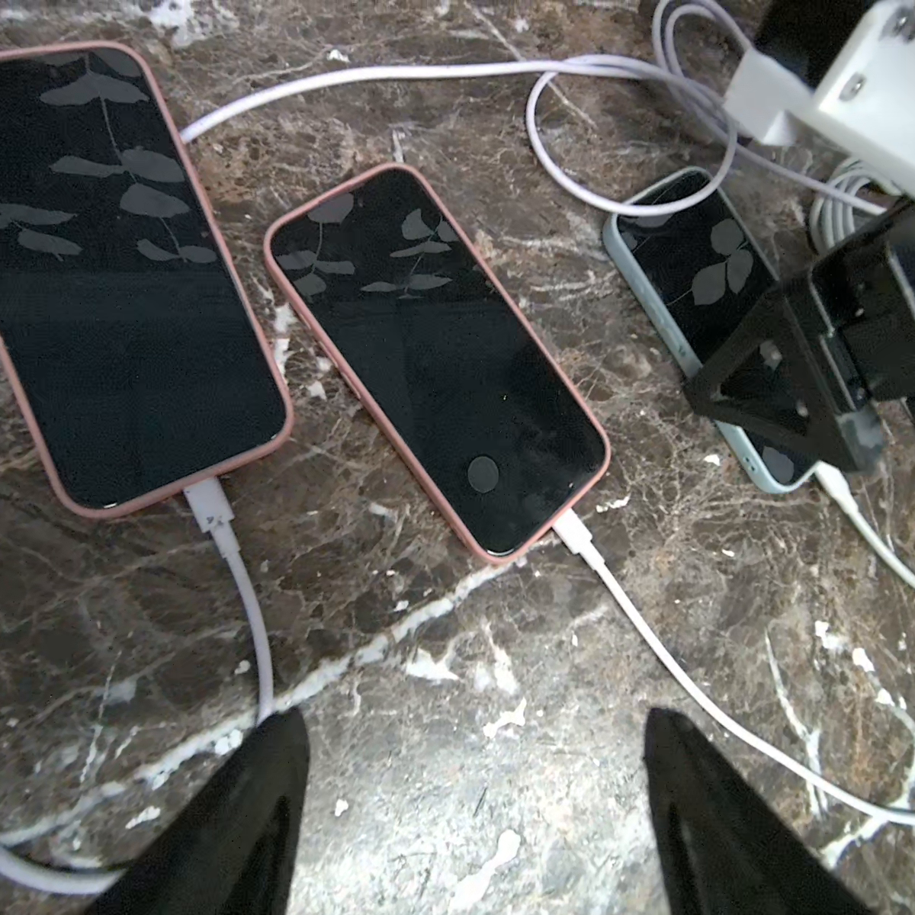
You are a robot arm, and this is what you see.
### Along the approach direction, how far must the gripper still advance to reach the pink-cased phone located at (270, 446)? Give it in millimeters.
About 97 millimeters.

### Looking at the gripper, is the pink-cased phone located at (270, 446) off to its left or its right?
Left.

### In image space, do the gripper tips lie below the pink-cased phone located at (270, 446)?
Yes.

